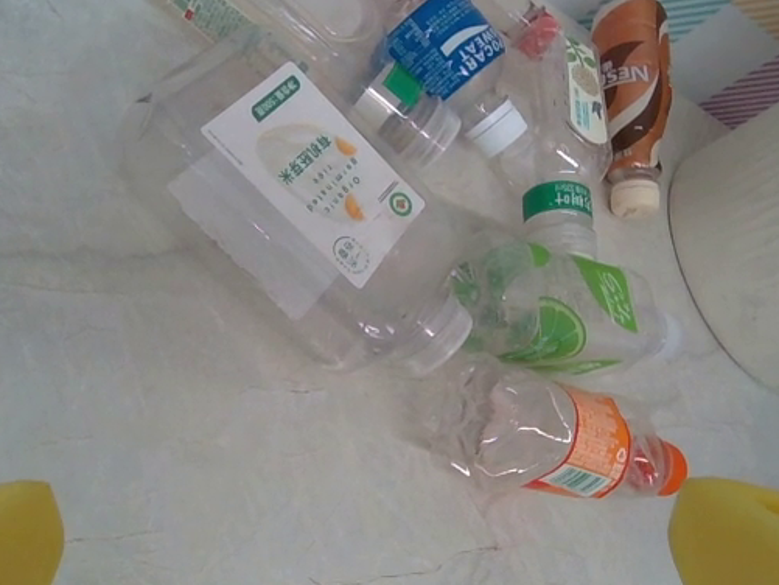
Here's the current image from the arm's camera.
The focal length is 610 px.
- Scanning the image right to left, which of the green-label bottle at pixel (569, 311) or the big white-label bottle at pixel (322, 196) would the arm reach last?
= the big white-label bottle
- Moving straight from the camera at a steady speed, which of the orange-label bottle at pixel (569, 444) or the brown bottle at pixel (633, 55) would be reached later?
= the brown bottle
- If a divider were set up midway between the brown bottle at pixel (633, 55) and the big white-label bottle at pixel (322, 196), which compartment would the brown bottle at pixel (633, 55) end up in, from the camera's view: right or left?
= right
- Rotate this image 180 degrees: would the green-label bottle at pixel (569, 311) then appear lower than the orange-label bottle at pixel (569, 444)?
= yes
